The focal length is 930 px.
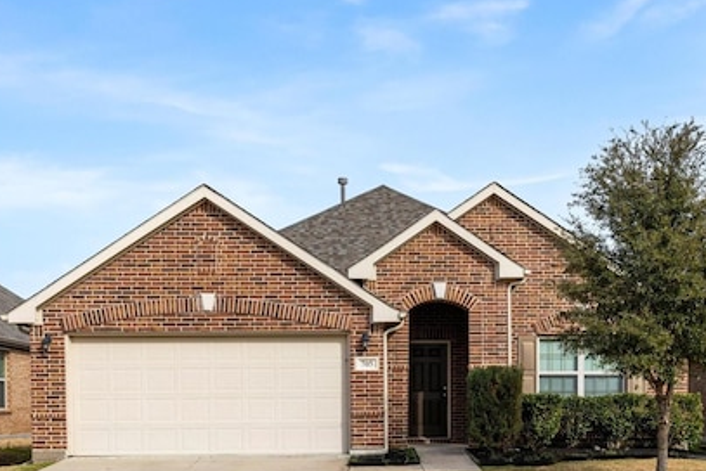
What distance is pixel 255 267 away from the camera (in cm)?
1665

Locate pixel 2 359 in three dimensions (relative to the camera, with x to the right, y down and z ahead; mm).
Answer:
(-10431, 3717, 28434)

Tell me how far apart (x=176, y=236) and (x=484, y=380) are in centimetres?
604

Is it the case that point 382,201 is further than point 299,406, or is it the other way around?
point 382,201

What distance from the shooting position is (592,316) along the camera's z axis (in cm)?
1298

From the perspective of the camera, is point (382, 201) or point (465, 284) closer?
point (465, 284)

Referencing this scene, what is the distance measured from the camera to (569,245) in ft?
44.3

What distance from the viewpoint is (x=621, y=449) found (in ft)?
56.6

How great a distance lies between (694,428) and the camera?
1721 centimetres

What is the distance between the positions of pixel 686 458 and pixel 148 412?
976 cm

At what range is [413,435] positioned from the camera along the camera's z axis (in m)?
19.6

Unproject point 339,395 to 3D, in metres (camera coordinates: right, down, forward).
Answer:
(-0.25, 2.87, 16.56)

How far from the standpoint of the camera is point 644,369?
12633 millimetres

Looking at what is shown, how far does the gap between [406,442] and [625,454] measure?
14.1 feet

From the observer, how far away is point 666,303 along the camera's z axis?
40.7 feet

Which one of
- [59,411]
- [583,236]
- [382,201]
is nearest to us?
[583,236]

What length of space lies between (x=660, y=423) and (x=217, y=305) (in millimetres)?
7754

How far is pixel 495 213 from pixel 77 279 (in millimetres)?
8806

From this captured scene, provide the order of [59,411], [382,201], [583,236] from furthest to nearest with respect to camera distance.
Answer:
[382,201] → [59,411] → [583,236]

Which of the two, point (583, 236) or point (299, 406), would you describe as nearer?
point (583, 236)

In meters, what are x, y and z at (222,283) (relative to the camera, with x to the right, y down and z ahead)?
(-2.29, 0.85, 16.61)

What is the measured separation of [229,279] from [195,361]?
1.57 meters

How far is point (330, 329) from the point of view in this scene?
16.5 m
